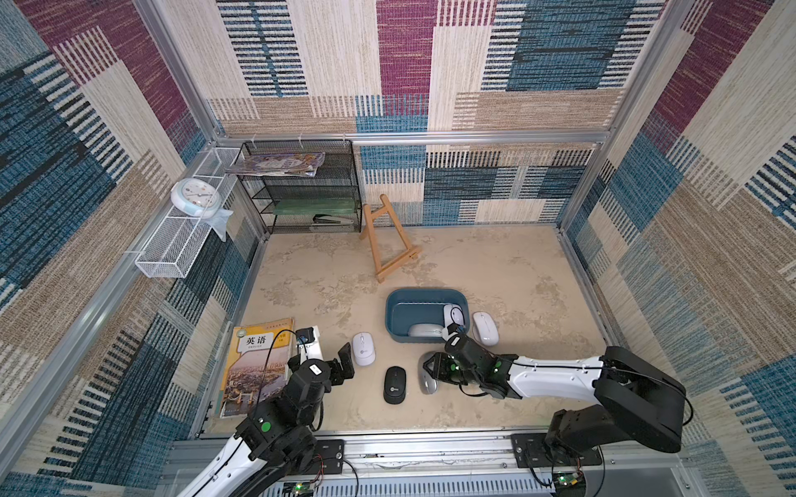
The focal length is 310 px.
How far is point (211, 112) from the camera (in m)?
0.89
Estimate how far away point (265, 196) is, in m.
1.12
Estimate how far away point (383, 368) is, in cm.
89.2
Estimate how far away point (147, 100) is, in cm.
70.8
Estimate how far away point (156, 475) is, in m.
0.72
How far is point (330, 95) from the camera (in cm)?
86.2
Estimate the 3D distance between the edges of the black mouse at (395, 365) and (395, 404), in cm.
10.2
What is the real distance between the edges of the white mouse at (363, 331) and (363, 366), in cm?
10.0
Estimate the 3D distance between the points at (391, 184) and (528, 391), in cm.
77.7
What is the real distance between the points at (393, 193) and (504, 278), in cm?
49.5
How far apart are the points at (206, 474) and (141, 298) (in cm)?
41.1
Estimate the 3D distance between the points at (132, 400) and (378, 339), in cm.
56.7
